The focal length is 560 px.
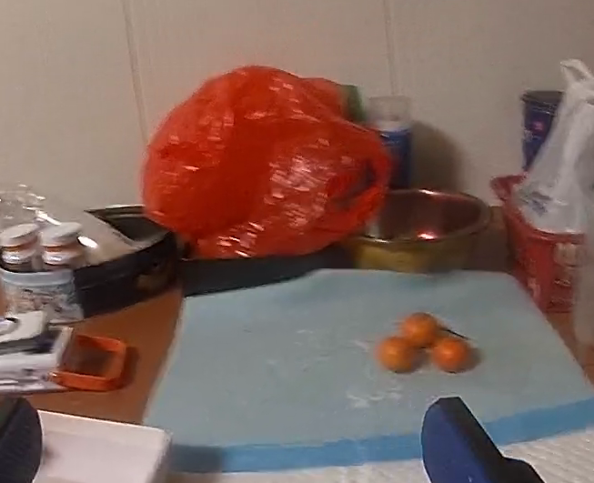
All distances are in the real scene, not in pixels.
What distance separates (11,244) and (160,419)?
346 millimetres

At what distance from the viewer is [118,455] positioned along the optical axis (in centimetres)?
38.9

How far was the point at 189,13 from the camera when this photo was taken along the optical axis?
77.6 centimetres

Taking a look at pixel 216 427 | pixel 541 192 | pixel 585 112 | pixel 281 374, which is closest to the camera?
pixel 216 427

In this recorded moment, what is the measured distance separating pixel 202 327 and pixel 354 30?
493 millimetres

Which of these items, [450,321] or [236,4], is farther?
[236,4]

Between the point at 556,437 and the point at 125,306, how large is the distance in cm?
50.0

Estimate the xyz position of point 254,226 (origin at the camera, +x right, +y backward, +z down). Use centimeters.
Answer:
(-4.9, -64.3, -1.7)

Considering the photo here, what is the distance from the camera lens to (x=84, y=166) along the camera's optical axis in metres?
0.849

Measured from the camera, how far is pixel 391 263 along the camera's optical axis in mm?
621

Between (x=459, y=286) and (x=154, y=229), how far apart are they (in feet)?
1.338

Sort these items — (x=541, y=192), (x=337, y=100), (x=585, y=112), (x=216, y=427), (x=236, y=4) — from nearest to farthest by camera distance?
(x=216, y=427) → (x=585, y=112) → (x=541, y=192) → (x=337, y=100) → (x=236, y=4)

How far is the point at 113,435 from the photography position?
15.20 inches

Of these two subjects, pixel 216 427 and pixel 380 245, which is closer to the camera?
pixel 216 427

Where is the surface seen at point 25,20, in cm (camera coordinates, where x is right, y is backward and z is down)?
(-42.0, -76.0, -35.4)

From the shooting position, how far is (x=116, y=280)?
2.116 feet

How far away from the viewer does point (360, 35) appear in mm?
798

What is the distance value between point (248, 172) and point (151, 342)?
0.219 meters

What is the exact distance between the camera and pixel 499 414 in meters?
0.422

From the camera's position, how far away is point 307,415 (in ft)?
1.479

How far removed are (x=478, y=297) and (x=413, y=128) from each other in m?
0.341

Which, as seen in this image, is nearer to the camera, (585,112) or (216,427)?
(216,427)

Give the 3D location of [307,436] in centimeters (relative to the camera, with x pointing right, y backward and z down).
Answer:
(1.0, -42.5, 15.3)
